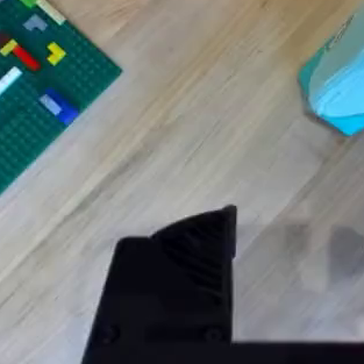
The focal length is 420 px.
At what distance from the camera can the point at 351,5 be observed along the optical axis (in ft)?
1.320

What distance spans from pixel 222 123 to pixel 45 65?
173 millimetres

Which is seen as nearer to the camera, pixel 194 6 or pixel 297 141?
pixel 297 141

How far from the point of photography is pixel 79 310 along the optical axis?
14.81 inches

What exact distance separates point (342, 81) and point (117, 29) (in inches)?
8.75

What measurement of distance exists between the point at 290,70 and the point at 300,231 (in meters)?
0.152

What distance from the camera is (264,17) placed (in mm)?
409

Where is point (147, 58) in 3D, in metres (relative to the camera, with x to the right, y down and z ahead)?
(-0.032, -0.117, 0.414)

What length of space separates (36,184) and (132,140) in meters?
0.094

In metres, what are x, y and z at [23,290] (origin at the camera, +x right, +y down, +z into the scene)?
(-0.135, 0.094, 0.385)

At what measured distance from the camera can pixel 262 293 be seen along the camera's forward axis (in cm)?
36.1

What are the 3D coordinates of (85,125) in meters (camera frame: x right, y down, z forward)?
(-0.087, -0.052, 0.408)

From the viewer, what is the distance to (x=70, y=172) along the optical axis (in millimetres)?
401

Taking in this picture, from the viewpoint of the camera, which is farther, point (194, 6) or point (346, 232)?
point (194, 6)

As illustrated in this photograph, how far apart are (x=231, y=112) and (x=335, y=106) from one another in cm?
9.7

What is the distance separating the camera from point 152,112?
1.322 ft

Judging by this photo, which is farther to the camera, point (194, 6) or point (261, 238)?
point (194, 6)

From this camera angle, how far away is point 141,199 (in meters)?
0.389

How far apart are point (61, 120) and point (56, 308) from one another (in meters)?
0.165

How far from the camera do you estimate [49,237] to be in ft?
1.284

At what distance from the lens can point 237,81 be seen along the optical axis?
0.400m
